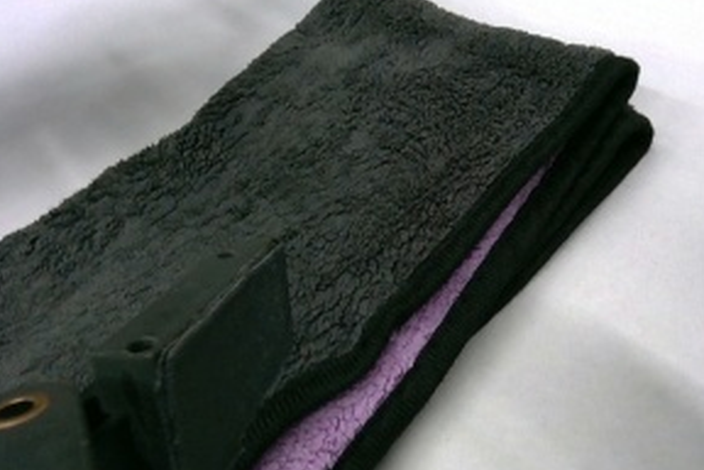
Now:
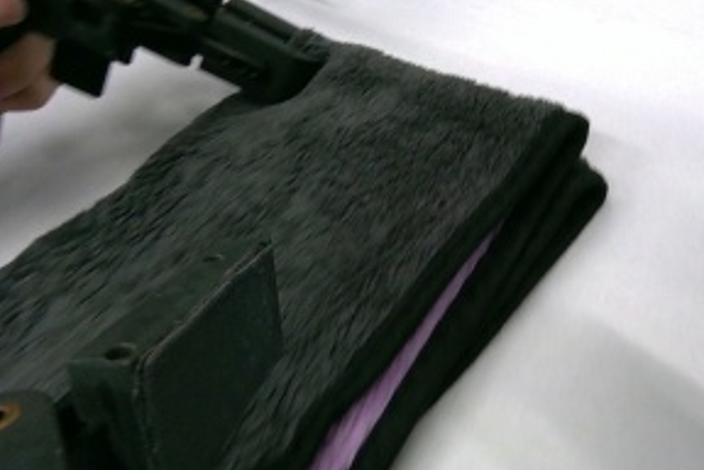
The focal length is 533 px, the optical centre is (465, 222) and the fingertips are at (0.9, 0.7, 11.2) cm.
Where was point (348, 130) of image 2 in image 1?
[404, 76]
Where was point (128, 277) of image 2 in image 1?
[194, 205]
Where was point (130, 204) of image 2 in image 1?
[196, 138]
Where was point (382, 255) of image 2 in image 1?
[440, 184]
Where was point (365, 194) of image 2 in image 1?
[422, 131]
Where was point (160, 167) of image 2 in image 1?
[222, 107]
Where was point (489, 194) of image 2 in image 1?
[543, 130]
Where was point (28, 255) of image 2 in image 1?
[103, 180]
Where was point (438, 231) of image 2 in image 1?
[493, 164]
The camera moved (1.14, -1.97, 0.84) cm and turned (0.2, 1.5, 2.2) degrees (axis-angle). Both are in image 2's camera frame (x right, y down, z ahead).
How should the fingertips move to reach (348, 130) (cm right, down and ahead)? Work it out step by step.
Match in image 1: (404, 76)
Lens distortion: small
Without the rotation = (404, 76) rotated by (-0.2, -1.5, -2.2) degrees = (384, 80)
Disparity in y = 80 - 130 = -50 px
Pixels from centre = 80 - 222 = -142 px
Depth = (focal length · move down - pixels from centre · move ahead) / disparity = (533 · (-1.97) - (-142) · 0.84) / (-50) = (-1050.01 - (-119.28)) / (-50) = -930.73 / (-50) = 18.6 cm
Right of the camera = (x - centre x) · depth / focal length = (348 - 465) · 18.6 / 533 = -4.1 cm
Down from the camera = (y - centre y) · depth / focal length = (130 - 222) · 18.6 / 533 = -3.2 cm
Offset = (right, down, depth) - fingertips = (-4.1, -3.2, 18.6) - (0.9, 0.7, 11.2) = (-5.0, -3.9, 7.4) cm
Between the fingers? no
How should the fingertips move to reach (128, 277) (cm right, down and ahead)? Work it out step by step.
Match in image 1: (194, 205)
Lens distortion: small
Without the rotation = (194, 205) rotated by (-0.2, -1.5, -2.2) degrees = (176, 217)
Disparity in y = 217 - 277 = -60 px
Pixels from centre = 217 - 222 = -5 px
Depth = (focal length · move down - pixels from centre · move ahead) / disparity = (533 · (-1.97) - (-5) · 0.84) / (-60) = (-1050.01 - (-4.2)) / (-60) = -1045.81 / (-60) = 17.4 cm
Right of the camera = (x - centre x) · depth / focal length = (128 - 465) · 17.4 / 533 = -11.0 cm
Down from the camera = (y - centre y) · depth / focal length = (277 - 222) · 17.4 / 533 = 1.8 cm
Offset = (right, down, depth) - fingertips = (-11.0, 1.8, 17.4) - (0.9, 0.7, 11.2) = (-11.9, 1.1, 6.2) cm
Between the fingers? no
